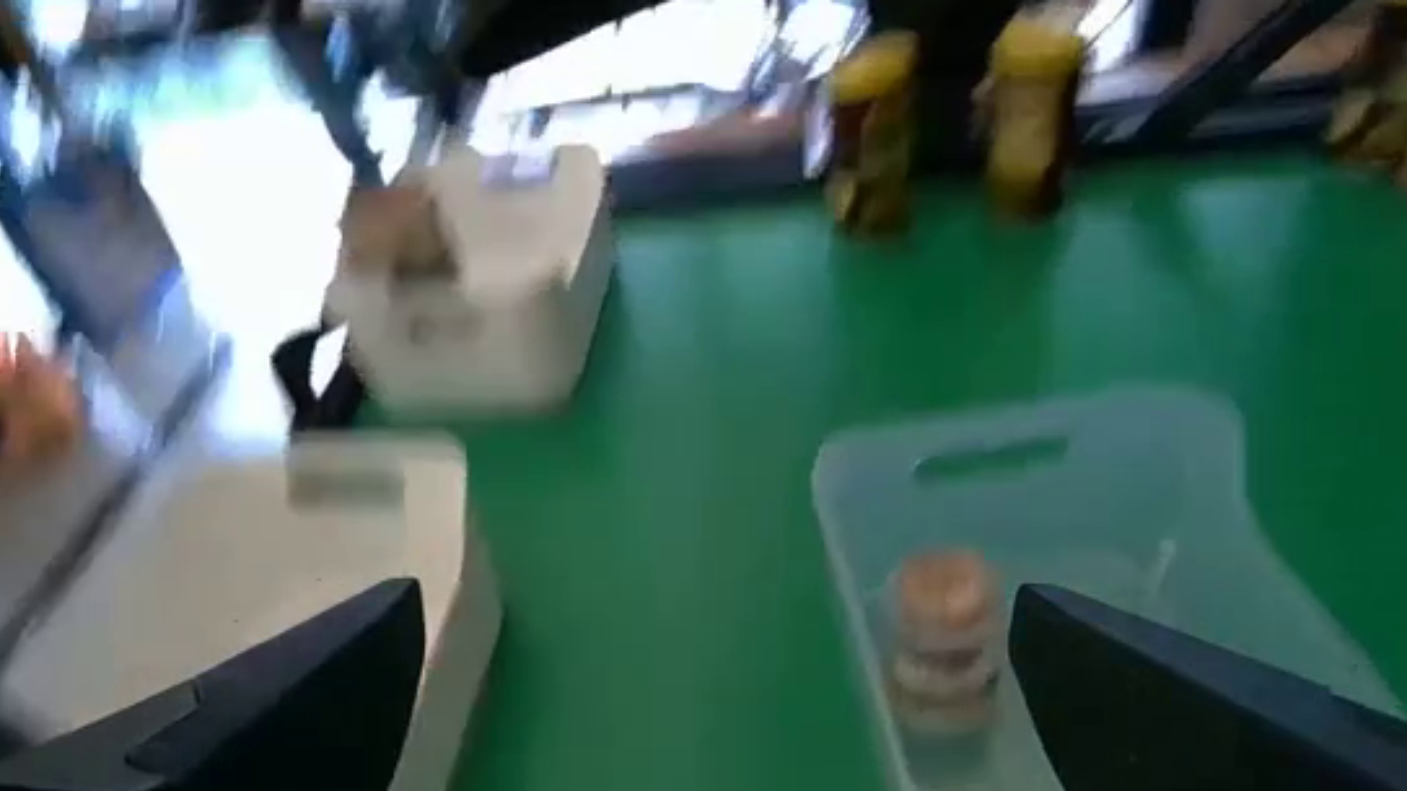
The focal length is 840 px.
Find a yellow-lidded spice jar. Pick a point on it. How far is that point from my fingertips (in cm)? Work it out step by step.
Where the fingertips would meet: at (697, 622), depth ≈ 11.0 cm
Yellow-lidded spice jar: at (1035, 50), depth ≈ 46.5 cm
Ahead = object depth − fingertip depth = 46.5 − 11.0 = 35.5 cm
Right of the fingertips ≈ 22.2 cm
Down from the fingertips ≈ -25.7 cm
Total distance = √(ahead² + right² + down²) = √(35.5² + 22.2² + (-25.7)²) = 49.1 cm
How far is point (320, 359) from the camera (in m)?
0.53
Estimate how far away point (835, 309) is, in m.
0.49
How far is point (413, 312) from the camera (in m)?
0.45
